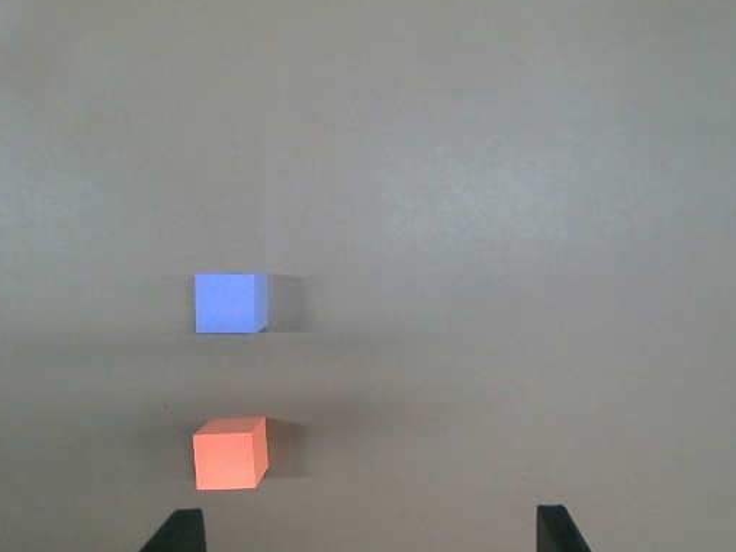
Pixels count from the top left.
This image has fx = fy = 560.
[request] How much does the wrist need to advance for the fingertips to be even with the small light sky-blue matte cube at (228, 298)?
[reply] 404 mm
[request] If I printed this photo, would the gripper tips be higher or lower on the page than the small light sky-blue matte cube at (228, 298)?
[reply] lower
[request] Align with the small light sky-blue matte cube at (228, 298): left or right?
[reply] left
